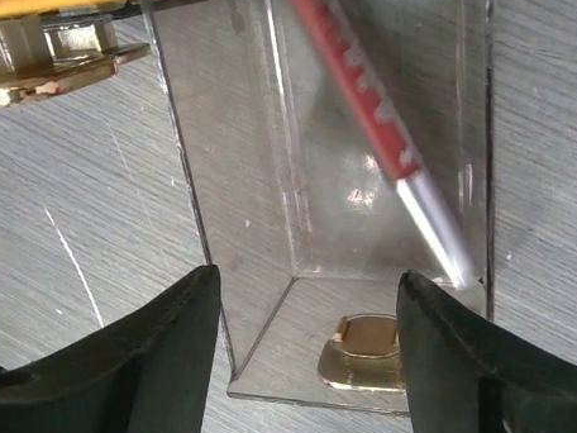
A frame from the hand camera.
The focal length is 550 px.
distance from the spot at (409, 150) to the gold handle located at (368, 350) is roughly 6.8 cm
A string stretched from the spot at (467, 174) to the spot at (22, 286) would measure 23.3 cm.
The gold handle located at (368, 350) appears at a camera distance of 18.2 cm.
